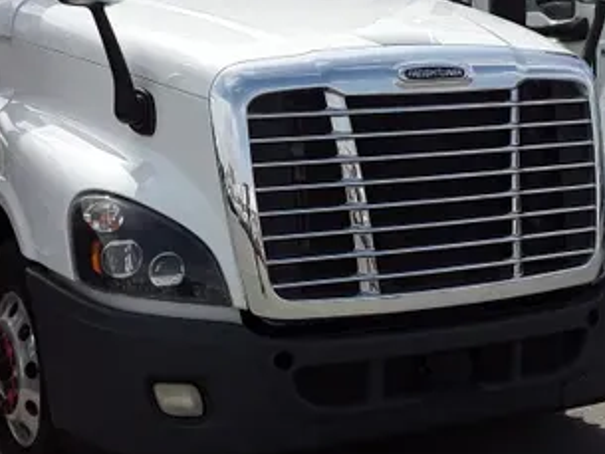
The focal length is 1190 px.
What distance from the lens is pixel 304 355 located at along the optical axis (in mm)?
3641

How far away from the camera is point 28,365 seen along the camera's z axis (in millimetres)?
4199

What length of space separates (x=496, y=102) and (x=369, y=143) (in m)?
0.51

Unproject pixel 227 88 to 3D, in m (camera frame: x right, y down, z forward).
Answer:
(-0.23, -0.43, 3.69)

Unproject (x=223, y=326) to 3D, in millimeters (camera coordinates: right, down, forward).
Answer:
(-242, 301, 3643)

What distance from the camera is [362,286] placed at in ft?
12.4

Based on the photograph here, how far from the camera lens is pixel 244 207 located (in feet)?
12.0

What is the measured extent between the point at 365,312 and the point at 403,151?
529 millimetres

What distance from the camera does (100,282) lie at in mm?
3713

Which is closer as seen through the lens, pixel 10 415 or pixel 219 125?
pixel 219 125

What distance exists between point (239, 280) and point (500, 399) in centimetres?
97

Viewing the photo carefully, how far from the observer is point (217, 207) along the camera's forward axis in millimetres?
3693

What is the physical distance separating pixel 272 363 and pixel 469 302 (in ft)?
2.40

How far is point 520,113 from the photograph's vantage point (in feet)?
13.3

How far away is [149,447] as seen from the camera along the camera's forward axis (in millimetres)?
3663

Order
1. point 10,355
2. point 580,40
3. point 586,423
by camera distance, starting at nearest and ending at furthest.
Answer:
point 10,355 → point 586,423 → point 580,40

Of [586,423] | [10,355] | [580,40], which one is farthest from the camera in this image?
[580,40]

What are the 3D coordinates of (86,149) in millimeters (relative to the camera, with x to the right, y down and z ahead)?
(-742, -266, 4069)

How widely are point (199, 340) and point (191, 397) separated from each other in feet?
0.60

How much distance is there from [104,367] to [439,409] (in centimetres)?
107

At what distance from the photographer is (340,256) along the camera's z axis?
12.3 feet

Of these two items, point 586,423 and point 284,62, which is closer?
point 284,62

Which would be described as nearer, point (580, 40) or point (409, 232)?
point (409, 232)
